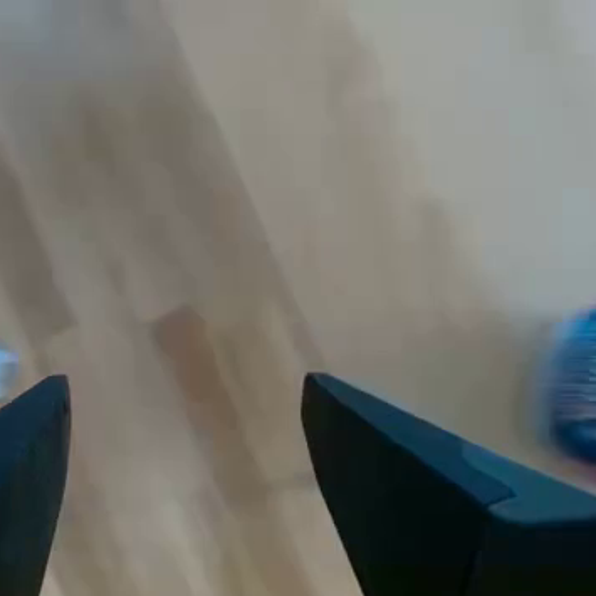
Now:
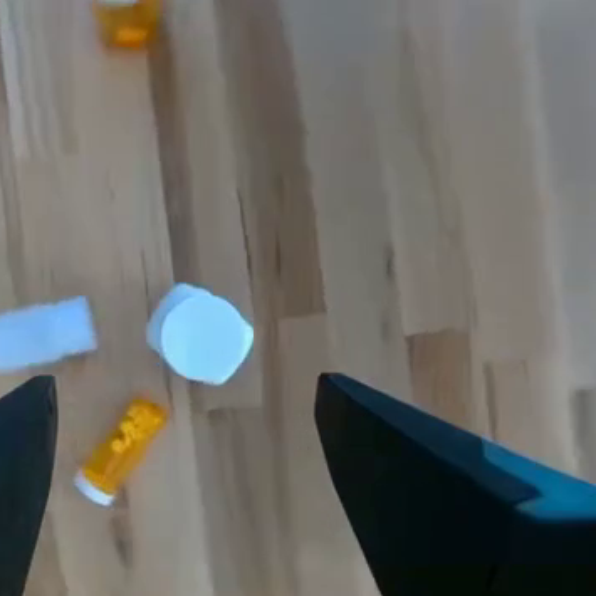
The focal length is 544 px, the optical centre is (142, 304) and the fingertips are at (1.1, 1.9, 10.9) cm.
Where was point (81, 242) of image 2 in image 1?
out of view
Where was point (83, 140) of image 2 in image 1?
out of view
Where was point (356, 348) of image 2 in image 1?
[109, 346]
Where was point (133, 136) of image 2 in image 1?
out of view
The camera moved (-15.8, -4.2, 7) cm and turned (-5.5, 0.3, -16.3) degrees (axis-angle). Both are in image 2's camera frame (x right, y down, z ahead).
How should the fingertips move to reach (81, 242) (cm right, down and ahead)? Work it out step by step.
In image 1: out of view, so can't triangulate
Depth ~ 33.4 cm
Right of the camera = (x - centre x) * depth / focal length = (81 - 142) * 33.4 / 544 = -3.7 cm
Down from the camera = (y - centre y) * depth / focal length = (242 - 304) * 33.4 / 544 = -3.8 cm
Offset = (right, down, depth) - fingertips = (-3.7, -3.8, 33.4) - (1.1, 1.9, 10.9) = (-4.8, -5.7, 22.5) cm
Between the fingers? no
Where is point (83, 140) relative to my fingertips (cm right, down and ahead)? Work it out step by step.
In image 1: out of view, so can't triangulate
Depth ~ 33.4 cm
Right of the camera = (x - centre x) * depth / focal length = (83 - 142) * 33.4 / 544 = -3.6 cm
Down from the camera = (y - centre y) * depth / focal length = (140 - 304) * 33.4 / 544 = -10.1 cm
Offset = (right, down, depth) - fingertips = (-3.6, -10.1, 33.4) - (1.1, 1.9, 10.9) = (-4.7, -12.0, 22.5) cm
Between the fingers? no
